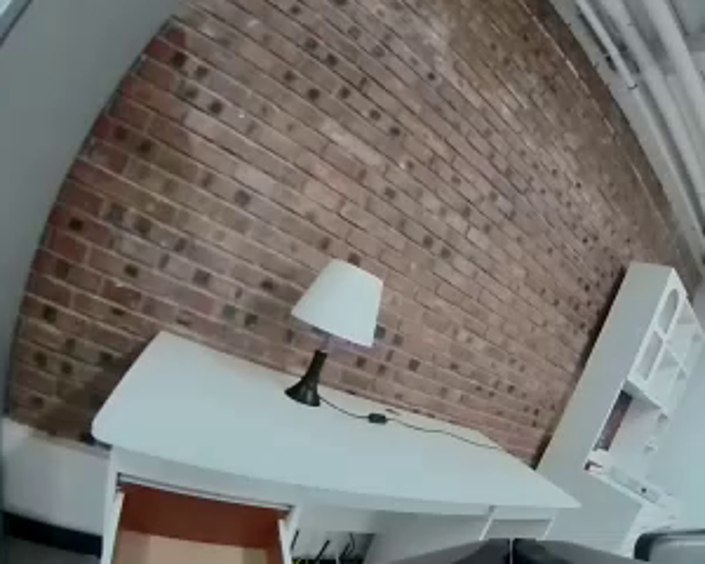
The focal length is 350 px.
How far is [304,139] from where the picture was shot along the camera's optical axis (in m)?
1.094

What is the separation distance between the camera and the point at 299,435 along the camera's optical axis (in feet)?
2.383

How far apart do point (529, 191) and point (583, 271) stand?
1.783 feet

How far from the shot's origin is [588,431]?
4.409 feet

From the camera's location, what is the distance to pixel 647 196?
1.641m

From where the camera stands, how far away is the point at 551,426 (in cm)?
158.5

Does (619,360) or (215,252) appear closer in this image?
(215,252)

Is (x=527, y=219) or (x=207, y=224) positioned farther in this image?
(x=527, y=219)

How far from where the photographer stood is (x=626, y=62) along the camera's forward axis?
4.162 feet

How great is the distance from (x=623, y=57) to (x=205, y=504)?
85.15 inches

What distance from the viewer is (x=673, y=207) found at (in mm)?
1755

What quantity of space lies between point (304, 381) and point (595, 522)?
1428 mm

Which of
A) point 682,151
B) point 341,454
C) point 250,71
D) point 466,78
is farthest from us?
point 682,151

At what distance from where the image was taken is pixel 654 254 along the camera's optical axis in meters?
1.737

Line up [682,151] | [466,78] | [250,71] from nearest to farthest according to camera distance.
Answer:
[250,71] < [466,78] < [682,151]

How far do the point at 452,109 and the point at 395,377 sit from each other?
972 millimetres

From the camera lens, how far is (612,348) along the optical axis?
1433mm

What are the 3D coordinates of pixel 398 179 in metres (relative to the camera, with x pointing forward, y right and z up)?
(1.193, 0.136, 0.335)

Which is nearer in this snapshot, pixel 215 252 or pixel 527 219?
pixel 215 252

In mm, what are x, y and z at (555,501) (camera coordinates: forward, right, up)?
(802, 566, -656)

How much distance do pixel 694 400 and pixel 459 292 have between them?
208.3cm

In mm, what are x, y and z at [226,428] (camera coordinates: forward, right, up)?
(634, -236, -247)

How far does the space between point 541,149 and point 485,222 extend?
43.8 cm
